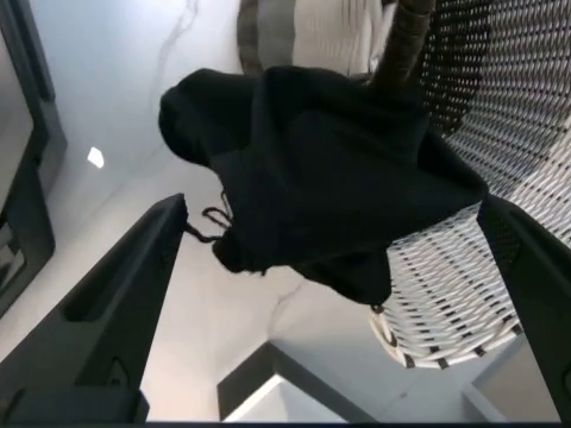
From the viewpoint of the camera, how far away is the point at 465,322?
1.072ft

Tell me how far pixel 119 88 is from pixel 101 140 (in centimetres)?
8.4

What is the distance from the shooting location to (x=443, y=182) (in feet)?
0.60

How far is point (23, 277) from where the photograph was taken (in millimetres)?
420

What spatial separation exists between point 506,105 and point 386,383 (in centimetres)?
74.3

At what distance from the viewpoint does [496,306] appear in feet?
1.07

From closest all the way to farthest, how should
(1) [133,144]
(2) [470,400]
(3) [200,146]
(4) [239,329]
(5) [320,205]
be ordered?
1. (5) [320,205]
2. (3) [200,146]
3. (1) [133,144]
4. (4) [239,329]
5. (2) [470,400]

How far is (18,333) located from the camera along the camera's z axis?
26.45 inches

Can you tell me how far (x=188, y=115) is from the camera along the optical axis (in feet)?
0.82

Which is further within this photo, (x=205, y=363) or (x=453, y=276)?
(x=205, y=363)

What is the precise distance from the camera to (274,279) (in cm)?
76.3

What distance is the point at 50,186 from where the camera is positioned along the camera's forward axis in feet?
1.97

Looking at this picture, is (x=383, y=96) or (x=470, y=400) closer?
(x=383, y=96)

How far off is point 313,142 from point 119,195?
548mm

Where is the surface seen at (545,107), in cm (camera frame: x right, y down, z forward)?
(30.0, -12.3, 42.8)

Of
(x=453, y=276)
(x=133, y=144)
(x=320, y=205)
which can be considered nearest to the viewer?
(x=320, y=205)

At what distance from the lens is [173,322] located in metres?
0.74

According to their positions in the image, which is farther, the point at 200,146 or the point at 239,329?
the point at 239,329

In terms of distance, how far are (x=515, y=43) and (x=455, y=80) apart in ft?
0.32

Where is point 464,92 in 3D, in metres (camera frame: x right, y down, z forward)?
(0.256, -0.174, 0.536)

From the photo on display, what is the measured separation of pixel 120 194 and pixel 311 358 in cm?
53.5

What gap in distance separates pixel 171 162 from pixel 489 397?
3.304ft

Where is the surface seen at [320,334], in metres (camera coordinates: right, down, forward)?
(0.078, 0.266, 0.844)
